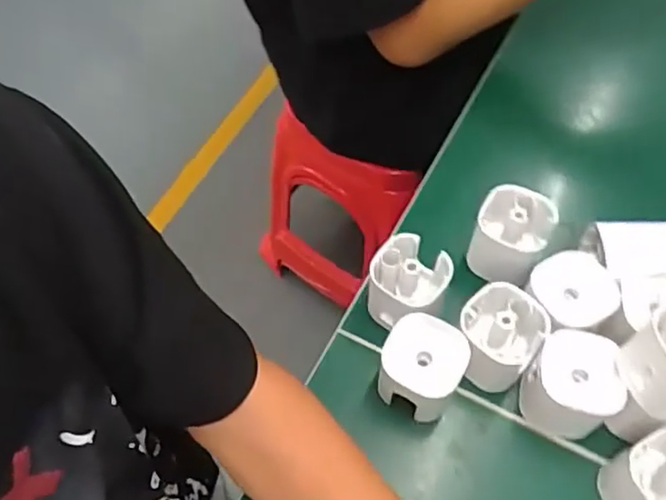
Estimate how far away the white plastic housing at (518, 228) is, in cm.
48.7
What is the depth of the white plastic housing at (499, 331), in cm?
45.5
